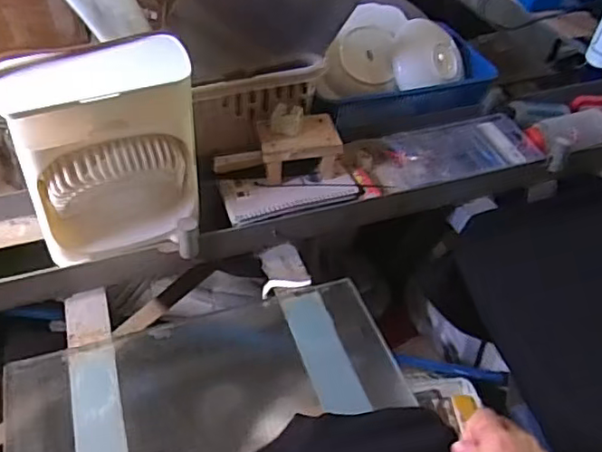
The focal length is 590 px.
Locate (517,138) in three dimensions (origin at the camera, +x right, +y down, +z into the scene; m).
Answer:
(0.335, -0.137, 0.923)

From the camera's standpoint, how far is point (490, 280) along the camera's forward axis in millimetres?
1089

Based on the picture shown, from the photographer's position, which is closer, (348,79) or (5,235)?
(5,235)

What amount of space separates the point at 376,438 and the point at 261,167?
0.402 meters

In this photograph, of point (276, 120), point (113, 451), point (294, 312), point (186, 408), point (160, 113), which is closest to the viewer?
point (113, 451)

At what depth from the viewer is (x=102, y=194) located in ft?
2.293

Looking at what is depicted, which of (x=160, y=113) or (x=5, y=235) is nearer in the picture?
(x=160, y=113)

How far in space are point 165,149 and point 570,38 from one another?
96.0 cm

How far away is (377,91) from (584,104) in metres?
0.354

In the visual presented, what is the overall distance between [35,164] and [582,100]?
85.3cm

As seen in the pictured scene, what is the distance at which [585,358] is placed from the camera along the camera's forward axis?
0.962 metres

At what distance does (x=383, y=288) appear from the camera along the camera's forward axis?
148.2cm

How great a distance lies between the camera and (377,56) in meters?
0.929

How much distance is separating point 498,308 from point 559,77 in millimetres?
481

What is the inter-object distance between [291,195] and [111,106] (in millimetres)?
284

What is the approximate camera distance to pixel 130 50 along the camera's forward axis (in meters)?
0.633

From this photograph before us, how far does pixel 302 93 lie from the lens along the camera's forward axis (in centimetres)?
84.2

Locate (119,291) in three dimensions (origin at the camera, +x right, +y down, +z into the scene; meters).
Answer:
(-0.334, 0.118, 1.078)

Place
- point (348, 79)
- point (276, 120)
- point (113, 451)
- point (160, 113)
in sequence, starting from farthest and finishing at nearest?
point (348, 79) > point (276, 120) > point (160, 113) > point (113, 451)

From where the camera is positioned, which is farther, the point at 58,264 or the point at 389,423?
the point at 58,264

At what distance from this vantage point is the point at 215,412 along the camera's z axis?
1165mm

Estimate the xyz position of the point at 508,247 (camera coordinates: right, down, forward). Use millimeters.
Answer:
(365, 37, 1061)

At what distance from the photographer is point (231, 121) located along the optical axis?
0.827 metres
